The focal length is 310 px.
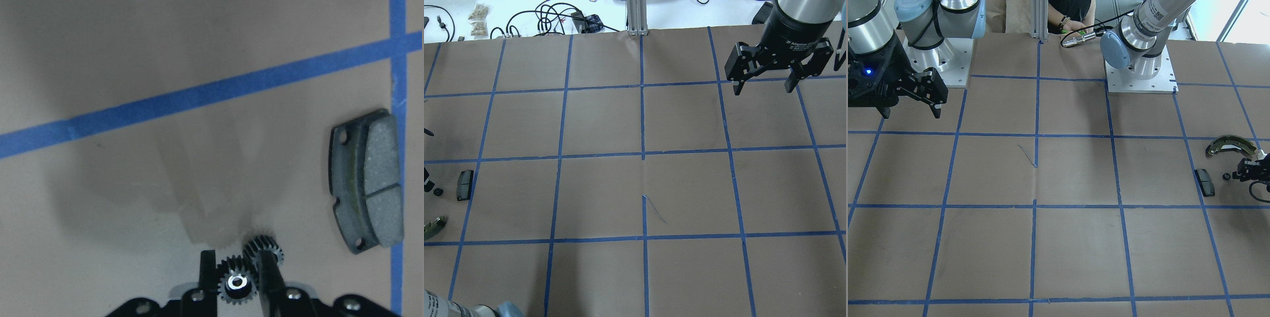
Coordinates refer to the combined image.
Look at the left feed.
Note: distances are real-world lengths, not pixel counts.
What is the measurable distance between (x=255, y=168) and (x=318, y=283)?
0.318 feet

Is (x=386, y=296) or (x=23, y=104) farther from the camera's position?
(x=386, y=296)

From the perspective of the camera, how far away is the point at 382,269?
0.701 ft

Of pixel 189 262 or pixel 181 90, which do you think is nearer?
pixel 181 90

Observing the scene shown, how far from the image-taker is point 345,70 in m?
0.160

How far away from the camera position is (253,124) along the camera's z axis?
0.157 metres

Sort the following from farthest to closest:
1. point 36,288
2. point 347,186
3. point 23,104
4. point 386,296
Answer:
point 386,296
point 347,186
point 36,288
point 23,104

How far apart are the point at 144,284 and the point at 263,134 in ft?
0.346

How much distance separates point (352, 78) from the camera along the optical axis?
0.533 feet

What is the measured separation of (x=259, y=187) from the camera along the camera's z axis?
0.554 ft

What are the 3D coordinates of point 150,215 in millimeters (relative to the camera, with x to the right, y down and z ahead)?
(-32, 29, 158)

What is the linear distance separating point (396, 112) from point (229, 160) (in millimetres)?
102

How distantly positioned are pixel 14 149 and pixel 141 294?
100 mm

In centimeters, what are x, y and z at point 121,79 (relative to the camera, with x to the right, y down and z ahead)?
(-4.0, -3.5, 13.5)

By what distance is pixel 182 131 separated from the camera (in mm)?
149

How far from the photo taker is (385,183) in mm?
176

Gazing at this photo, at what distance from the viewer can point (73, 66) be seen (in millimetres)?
129

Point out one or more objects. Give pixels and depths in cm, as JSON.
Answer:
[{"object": "small dark bearing gear", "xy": [235, 284], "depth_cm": 14.6}]
